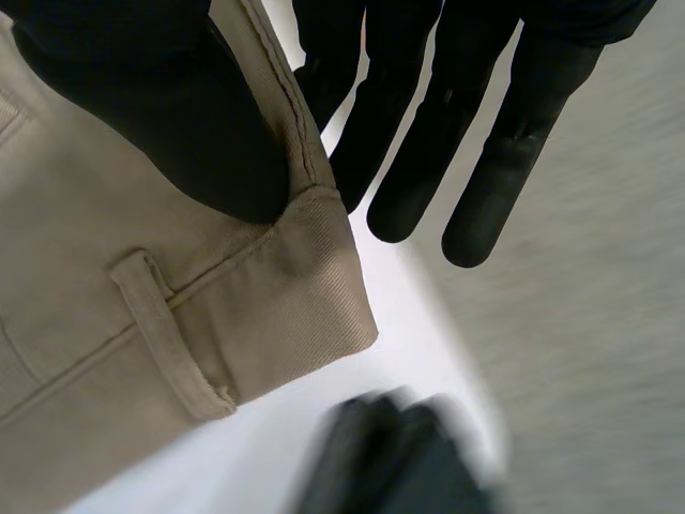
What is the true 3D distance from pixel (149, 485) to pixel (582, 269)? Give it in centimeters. Best guess: 55.5 centimetres.
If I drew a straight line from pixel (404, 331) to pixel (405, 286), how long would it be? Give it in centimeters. Roughly 8.2 centimetres.
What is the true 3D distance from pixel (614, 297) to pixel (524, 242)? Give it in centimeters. My estimate is 13.2 centimetres.
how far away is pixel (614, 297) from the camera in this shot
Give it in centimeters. 55.1 centimetres.
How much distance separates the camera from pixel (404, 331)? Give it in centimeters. The camera is 54.3 centimetres from pixel (404, 331).
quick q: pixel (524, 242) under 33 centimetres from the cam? Nope.
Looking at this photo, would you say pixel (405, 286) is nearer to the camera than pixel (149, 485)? Nope.
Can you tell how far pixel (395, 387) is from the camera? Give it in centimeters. Approximately 46.7 centimetres.
